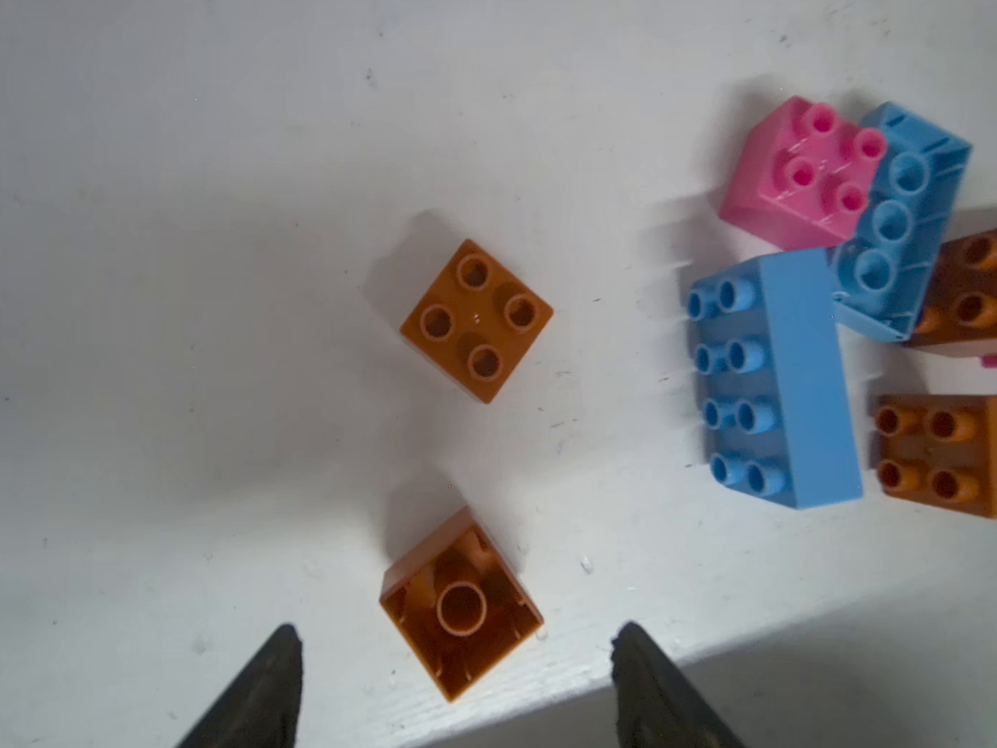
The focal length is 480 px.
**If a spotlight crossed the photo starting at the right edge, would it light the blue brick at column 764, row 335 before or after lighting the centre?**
before

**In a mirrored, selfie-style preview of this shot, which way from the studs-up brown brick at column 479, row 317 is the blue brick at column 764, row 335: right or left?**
left

